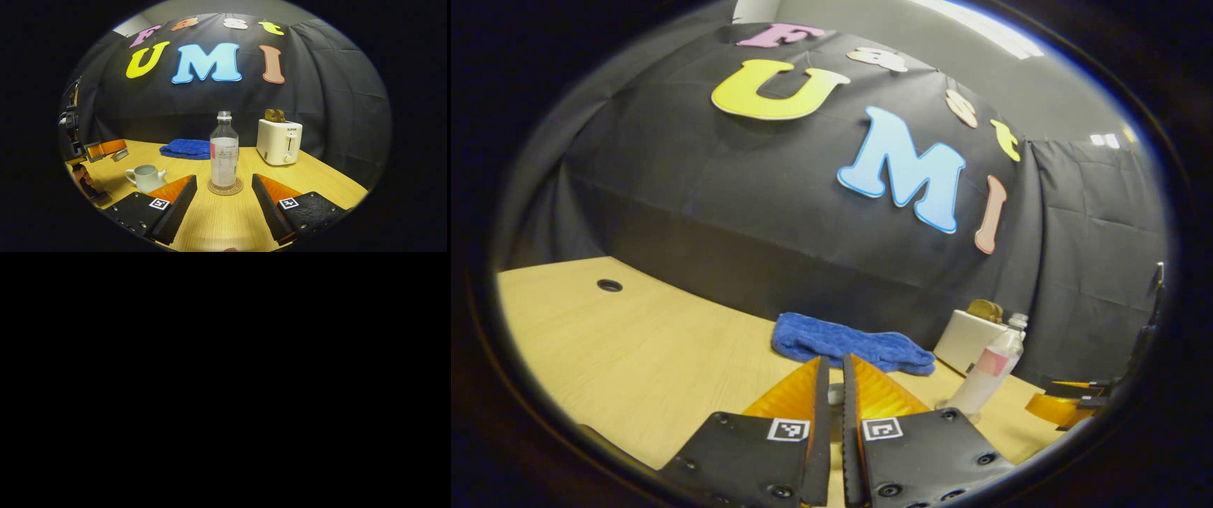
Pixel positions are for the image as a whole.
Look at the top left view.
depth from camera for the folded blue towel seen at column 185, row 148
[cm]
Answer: 43.8 cm.
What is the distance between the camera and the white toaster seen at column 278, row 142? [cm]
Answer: 32.2 cm.
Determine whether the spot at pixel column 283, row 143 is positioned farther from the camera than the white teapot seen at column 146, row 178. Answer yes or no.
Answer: Yes.
